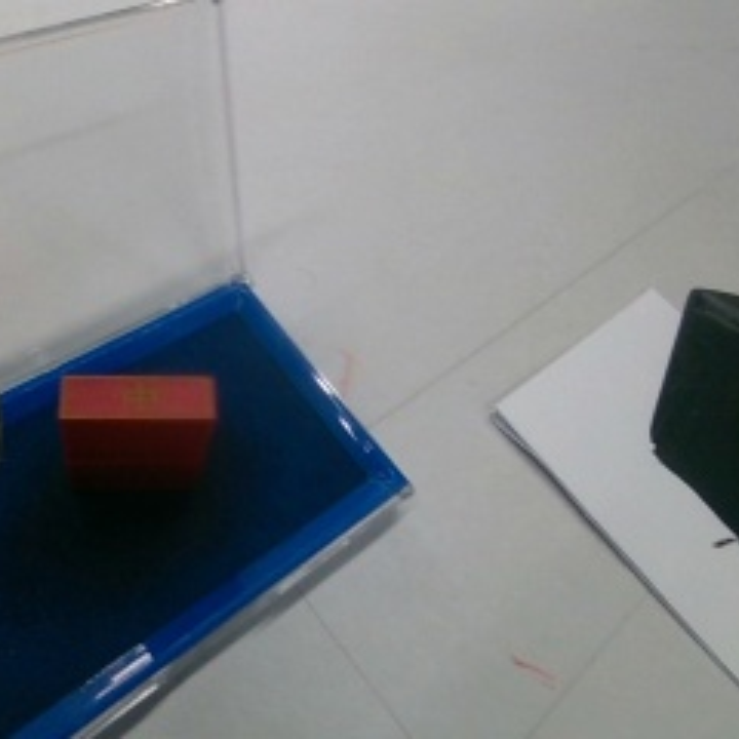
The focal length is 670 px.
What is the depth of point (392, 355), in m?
0.231
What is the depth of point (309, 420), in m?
0.195
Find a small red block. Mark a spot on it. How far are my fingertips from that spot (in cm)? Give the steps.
Where the fingertips would meet: pixel (309, 340), depth ≈ 10.8 cm
Small red block: pixel (140, 429), depth ≈ 14.3 cm
Ahead = object depth − fingertip depth = 14.3 − 10.8 = 3.5 cm
Right of the fingertips ≈ -3.5 cm
Down from the fingertips ≈ 1.7 cm
Distance = √(ahead² + right² + down²) = √(3.5² + (-3.5)² + 1.7²) = 5.2 cm
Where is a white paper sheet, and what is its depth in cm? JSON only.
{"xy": [642, 478], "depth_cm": 22.3}
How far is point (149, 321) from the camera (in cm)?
19.8
